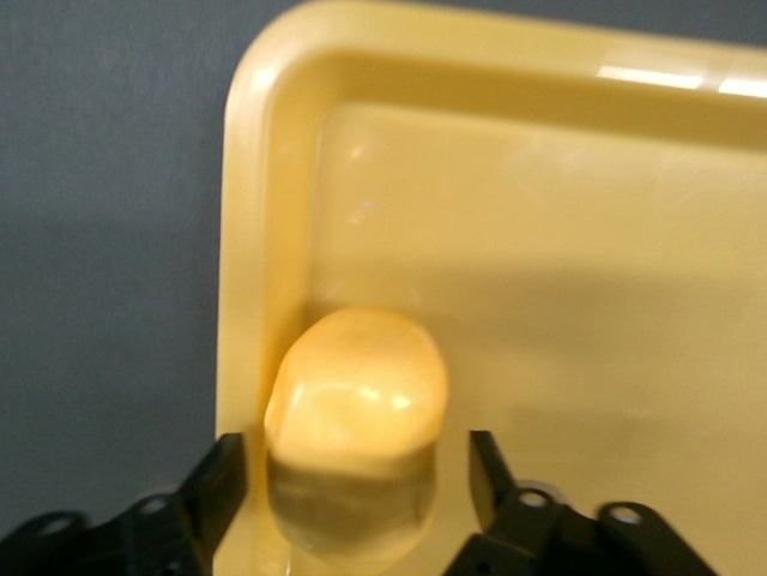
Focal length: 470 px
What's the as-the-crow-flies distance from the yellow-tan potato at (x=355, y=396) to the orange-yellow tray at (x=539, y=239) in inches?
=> The Euclidean distance from the yellow-tan potato to the orange-yellow tray measures 4 inches.
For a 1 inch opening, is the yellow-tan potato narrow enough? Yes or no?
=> No.
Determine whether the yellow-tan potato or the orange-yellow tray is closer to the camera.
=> Of the yellow-tan potato and the orange-yellow tray, the camera is closer to the yellow-tan potato.
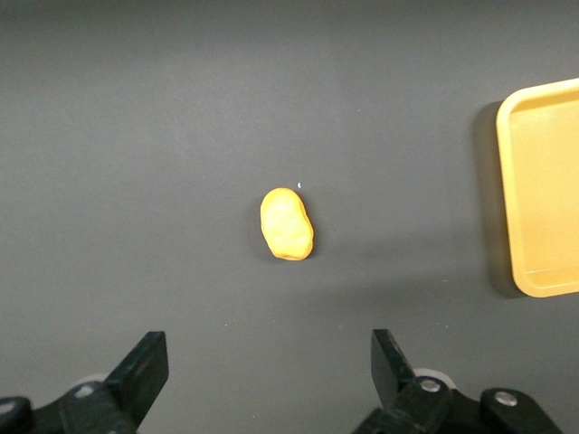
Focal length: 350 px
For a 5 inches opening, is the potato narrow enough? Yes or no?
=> Yes.
